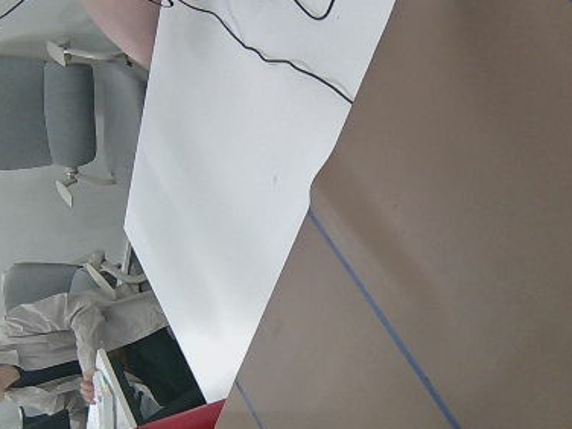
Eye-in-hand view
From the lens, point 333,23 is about 37.6 in away.
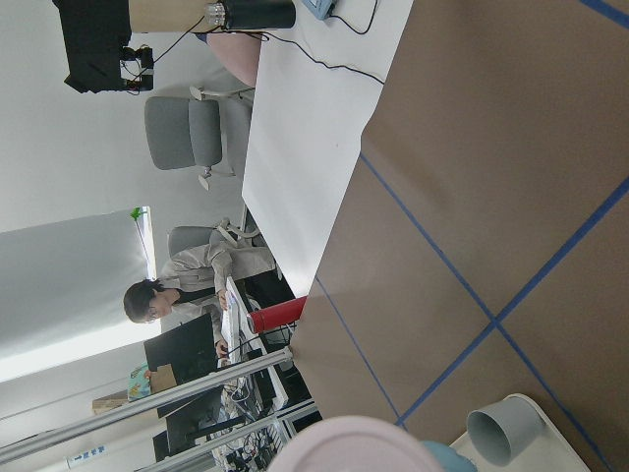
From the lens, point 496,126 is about 23.6 in away.
